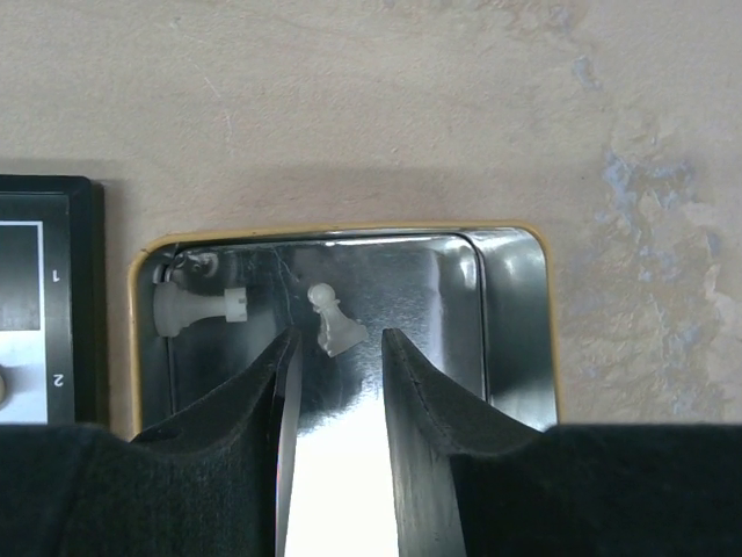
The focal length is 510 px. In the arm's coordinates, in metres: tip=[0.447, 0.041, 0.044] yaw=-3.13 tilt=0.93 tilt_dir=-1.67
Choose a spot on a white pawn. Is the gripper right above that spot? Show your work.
White pawn: pixel (342, 331)
Going straight down, the gripper lands at: (331, 333)
Error right in the image ≈ 0.004 m
Error up in the image ≈ 0.001 m
Image right, in the arm's axes = (cos(yaw), sin(yaw)) = (cos(-3.13), sin(-3.13)) = (-1.000, -0.012)
Image up, in the arm's axes = (-sin(yaw), cos(yaw)) = (0.012, -1.000)
Move = error right × image right + error up × image up = 0.004 × (-1.000, -0.012) + 0.001 × (0.012, -1.000) = (-0.004, -0.001) m
Target = tip + move = (0.447, 0.041) + (-0.004, -0.001) = (0.443, 0.040) m
Length of the move = √((-0.004)² + (-0.001)²) = 0.004 m
Lined up (within 0.02 m)? 0.004 < 0.02, so yes
